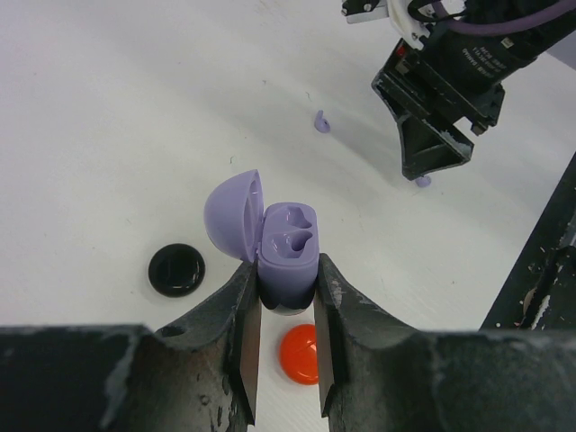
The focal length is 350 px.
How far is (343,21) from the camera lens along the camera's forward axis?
1.692 ft

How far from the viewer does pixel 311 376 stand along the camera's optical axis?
28.5 centimetres

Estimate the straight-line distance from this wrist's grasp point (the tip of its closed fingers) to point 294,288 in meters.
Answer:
0.04

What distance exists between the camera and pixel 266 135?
406mm

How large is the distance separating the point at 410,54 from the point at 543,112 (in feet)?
1.18

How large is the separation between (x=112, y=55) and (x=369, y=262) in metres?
0.39

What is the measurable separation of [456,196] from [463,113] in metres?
0.16

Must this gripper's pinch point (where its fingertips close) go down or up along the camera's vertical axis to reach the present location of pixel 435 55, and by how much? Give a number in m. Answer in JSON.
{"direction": "up", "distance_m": 0.136}

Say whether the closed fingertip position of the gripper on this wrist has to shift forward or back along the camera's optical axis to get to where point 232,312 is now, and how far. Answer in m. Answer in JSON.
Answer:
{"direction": "back", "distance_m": 0.063}

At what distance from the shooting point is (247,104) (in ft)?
1.38

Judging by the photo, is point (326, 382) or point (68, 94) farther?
point (68, 94)

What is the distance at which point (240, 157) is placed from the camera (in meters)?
0.39

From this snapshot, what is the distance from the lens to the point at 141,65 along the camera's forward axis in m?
0.42

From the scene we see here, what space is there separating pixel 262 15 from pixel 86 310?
0.44m

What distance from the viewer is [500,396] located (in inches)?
1.20

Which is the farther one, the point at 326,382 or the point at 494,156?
the point at 494,156

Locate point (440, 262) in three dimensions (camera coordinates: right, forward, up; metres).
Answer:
(0.154, 0.367, -0.049)

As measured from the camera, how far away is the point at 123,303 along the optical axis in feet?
1.00

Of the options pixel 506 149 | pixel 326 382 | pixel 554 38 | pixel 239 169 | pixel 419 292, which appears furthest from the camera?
pixel 506 149

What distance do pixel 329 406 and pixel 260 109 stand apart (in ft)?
1.24

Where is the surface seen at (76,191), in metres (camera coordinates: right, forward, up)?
(-0.214, 0.343, 0.024)

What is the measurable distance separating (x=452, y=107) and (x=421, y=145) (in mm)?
44

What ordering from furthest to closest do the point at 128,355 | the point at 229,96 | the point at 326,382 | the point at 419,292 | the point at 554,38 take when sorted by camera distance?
the point at 229,96
the point at 419,292
the point at 554,38
the point at 326,382
the point at 128,355

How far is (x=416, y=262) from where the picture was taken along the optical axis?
1.192ft

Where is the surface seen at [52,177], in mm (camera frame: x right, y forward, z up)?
(-240, 346, 37)

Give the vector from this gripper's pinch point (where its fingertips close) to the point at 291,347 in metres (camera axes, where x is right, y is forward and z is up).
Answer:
(0.000, 0.143, -0.091)
